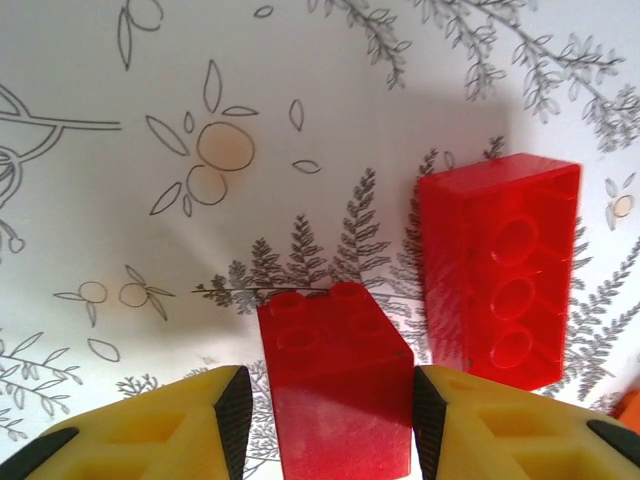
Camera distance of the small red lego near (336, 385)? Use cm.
8.2 cm
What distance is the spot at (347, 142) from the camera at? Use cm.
9.6 cm
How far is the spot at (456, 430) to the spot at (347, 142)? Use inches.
2.6 in
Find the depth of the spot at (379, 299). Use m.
0.115 m
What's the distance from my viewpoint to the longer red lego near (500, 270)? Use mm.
93 mm
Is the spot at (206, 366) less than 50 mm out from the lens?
No
